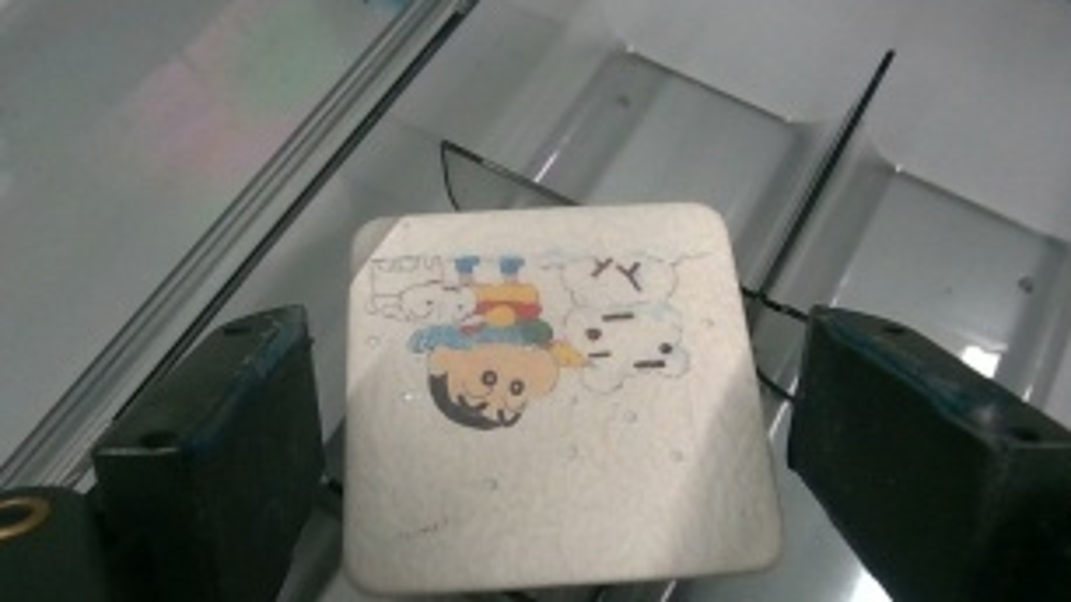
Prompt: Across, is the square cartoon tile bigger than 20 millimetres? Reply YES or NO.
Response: YES.

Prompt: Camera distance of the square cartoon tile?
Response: 99 millimetres.

